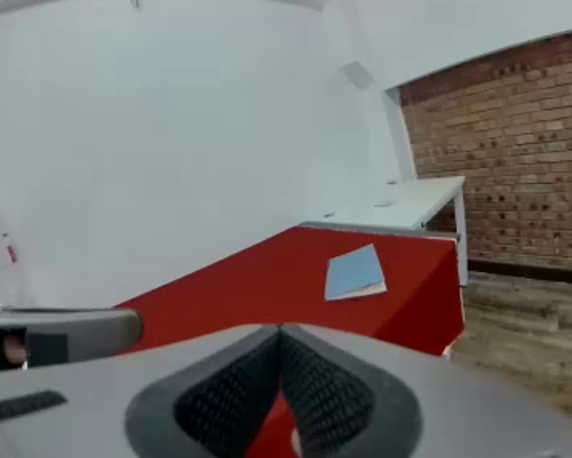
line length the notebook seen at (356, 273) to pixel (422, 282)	7 in
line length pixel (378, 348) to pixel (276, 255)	35 in
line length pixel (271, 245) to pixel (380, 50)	61 in
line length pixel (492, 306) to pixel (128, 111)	87 in
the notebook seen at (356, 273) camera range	25 in
